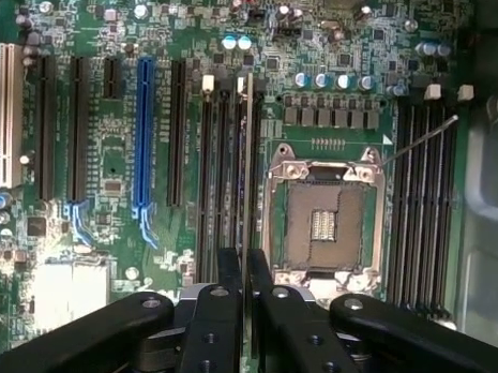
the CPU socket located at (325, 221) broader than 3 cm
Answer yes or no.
Yes.

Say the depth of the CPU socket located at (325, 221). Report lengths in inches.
About 10.6 in.

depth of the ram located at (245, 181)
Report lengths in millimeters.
About 262 mm.

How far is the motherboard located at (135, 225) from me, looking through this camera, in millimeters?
About 268 mm.

